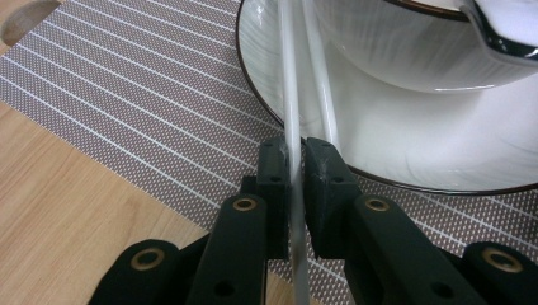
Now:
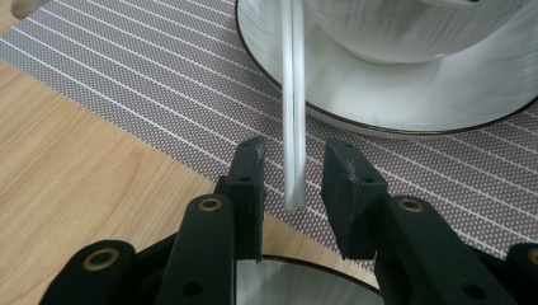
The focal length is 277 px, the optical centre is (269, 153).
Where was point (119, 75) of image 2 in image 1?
[113, 108]
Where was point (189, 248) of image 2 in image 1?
on the gripper
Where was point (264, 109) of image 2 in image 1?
hidden
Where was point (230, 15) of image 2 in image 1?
[232, 29]
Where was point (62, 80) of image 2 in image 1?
[53, 116]
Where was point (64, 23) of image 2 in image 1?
[54, 48]
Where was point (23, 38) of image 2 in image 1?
[13, 68]
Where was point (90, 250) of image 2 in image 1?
on the gripper
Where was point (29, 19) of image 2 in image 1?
[19, 45]
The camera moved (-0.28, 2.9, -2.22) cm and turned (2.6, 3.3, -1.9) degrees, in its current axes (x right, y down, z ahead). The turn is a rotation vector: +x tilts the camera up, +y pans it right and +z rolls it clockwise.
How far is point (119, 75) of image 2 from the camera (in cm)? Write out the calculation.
Same point in image 1: (113, 108)
Lens distortion: small
With the camera's turn undone = (113, 108) rotated by (-2.6, -3.3, 1.9) degrees = (94, 114)
Disparity in y = 114 - 75 = 39 px
Pixels from centre = 114 - 153 = -39 px
Depth = (focal length * move down - pixels from centre * move ahead) / disparity = (277 * 2.9 - (-39) * (-2.22)) / 39 = (803.3 - 86.58) / 39 = 716.72 / 39 = 18.4 cm
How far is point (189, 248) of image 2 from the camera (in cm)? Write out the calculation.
Same point in image 1: it moves with the camera, so can't triangulate
Estimated depth ≈ 5.6 cm
